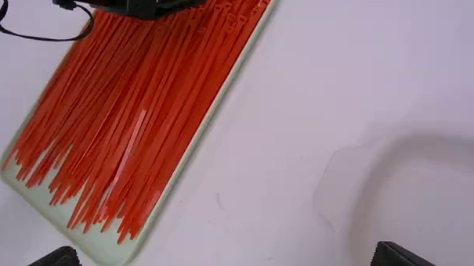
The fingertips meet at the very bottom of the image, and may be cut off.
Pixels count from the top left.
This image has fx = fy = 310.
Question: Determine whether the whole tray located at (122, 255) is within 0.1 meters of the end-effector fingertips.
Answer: no

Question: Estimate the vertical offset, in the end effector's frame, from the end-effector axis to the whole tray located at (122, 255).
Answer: down 0.165 meters

